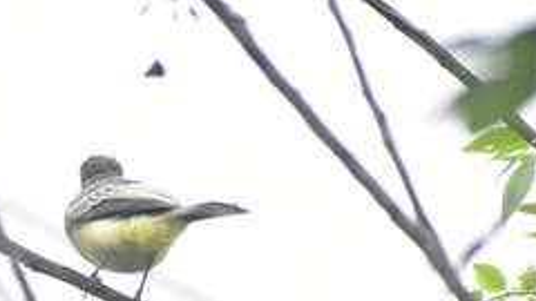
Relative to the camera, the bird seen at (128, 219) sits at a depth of 157.0 centimeters.
